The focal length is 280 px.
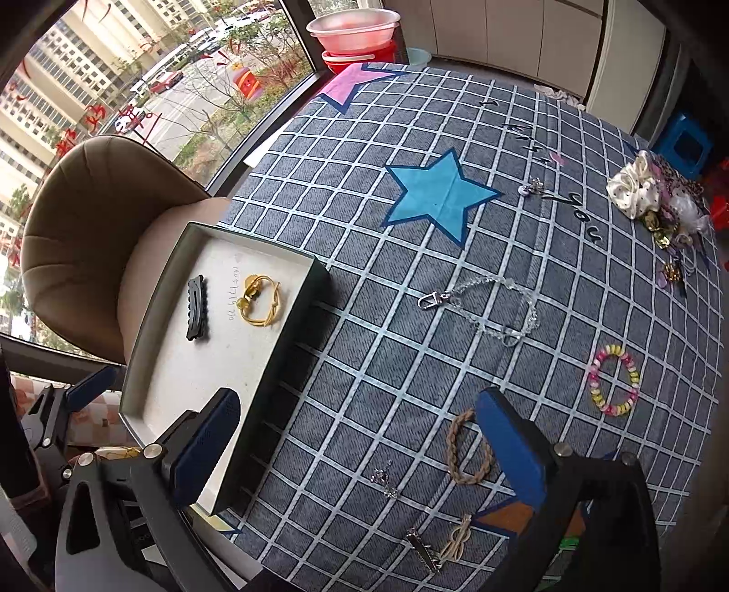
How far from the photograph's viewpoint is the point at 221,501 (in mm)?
215

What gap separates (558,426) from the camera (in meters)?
0.186

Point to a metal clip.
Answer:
(424, 553)

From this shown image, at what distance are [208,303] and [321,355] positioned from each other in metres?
0.159

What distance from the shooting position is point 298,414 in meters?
0.249

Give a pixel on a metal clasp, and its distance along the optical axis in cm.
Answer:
(484,307), 23.1 cm

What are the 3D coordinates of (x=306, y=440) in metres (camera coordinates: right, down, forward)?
(-0.047, 0.121, 0.239)

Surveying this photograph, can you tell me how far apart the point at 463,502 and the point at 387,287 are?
8.34 inches

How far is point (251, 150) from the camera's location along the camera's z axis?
3.201ft

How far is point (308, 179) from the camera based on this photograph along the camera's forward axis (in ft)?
1.049

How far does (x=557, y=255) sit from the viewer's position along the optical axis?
22.2 centimetres

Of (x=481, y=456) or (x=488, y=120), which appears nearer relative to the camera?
(x=481, y=456)

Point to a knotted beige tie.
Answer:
(458, 541)

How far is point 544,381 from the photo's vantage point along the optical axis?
201mm

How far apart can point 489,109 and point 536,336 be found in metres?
0.319

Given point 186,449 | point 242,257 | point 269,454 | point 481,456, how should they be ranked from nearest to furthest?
point 186,449 → point 481,456 → point 269,454 → point 242,257

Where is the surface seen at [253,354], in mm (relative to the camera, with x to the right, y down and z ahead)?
(-106, 44, 271)

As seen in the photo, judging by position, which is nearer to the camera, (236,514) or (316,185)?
(236,514)

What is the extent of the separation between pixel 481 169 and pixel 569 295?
168 millimetres

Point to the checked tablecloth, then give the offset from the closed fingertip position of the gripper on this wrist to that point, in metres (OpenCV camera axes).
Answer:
(365, 228), offset (0.007, -0.121, 0.151)

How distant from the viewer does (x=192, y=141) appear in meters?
0.809
